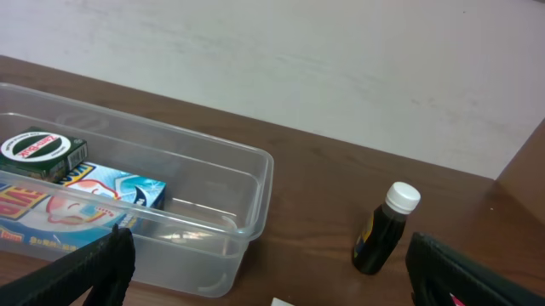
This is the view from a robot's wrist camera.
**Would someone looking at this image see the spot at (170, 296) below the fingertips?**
yes

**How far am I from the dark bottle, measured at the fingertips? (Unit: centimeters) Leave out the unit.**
23.9

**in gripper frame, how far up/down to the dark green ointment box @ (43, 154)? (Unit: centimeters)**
4.4 down

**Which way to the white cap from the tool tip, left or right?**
right

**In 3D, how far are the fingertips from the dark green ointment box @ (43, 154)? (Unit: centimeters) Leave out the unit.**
28.9

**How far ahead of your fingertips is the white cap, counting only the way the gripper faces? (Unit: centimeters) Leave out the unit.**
16.3

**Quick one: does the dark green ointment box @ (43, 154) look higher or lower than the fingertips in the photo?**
higher

